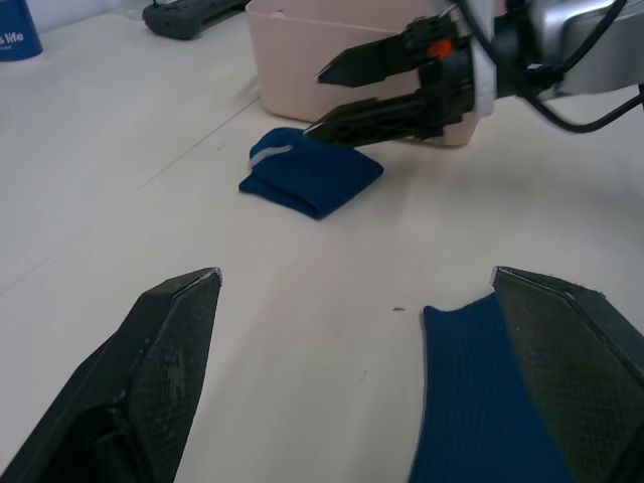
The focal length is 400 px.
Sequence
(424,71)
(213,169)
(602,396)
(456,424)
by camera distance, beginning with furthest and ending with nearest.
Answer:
1. (213,169)
2. (424,71)
3. (456,424)
4. (602,396)

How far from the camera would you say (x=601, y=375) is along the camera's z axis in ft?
0.207

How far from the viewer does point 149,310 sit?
70mm

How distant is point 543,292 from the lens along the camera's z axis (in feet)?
0.258

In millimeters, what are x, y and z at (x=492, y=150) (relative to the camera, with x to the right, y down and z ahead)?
(156, -82, 364)

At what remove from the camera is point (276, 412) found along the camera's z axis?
0.196 m

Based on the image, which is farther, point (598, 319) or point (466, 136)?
point (466, 136)

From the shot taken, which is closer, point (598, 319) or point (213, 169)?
point (598, 319)

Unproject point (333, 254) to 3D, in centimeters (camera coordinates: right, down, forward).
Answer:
(0.7, 1.0, 27.2)

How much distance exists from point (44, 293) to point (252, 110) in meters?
0.264

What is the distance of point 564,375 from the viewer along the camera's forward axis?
0.239ft

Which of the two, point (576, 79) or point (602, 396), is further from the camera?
point (576, 79)

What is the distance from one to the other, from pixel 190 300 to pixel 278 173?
0.260 m

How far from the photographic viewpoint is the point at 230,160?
13.97 inches

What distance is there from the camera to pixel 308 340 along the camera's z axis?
225 millimetres

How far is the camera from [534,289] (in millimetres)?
82

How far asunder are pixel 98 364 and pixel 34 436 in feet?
0.038

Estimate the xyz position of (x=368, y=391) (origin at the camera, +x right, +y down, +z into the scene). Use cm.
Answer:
(2.4, 7.8, 20.3)

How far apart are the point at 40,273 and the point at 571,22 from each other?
1.182 ft

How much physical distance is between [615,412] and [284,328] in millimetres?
184

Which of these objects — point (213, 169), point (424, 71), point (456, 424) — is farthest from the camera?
point (213, 169)

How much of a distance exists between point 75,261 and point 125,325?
24.4 cm

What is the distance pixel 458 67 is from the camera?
23.7 cm
